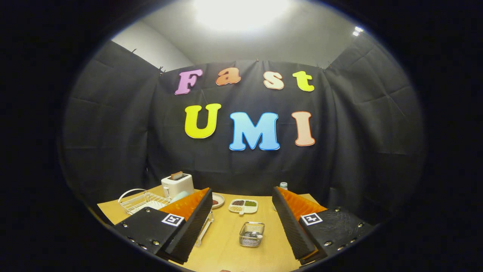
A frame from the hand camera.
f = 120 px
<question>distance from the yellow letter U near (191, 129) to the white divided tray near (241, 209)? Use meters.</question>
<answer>Roughly 0.725 m in a straight line.</answer>
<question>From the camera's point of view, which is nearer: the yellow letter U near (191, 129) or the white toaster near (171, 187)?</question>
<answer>That's the white toaster.</answer>
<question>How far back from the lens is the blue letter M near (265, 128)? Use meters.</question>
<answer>Roughly 0.857 m.</answer>
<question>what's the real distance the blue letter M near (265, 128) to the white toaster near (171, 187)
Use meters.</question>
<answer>Estimated: 0.736 m.</answer>
